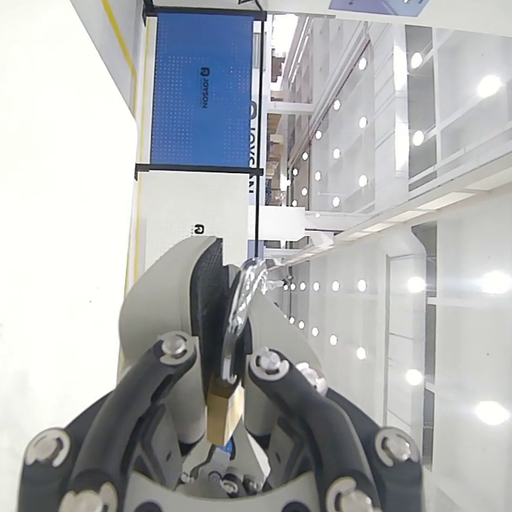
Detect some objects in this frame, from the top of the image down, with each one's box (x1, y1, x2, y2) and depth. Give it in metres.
blue partition panel: [150, 13, 253, 167], 3.184 m
ceiling light: [477, 75, 503, 98], 3.715 m
ceiling light: [475, 400, 510, 426], 3.799 m

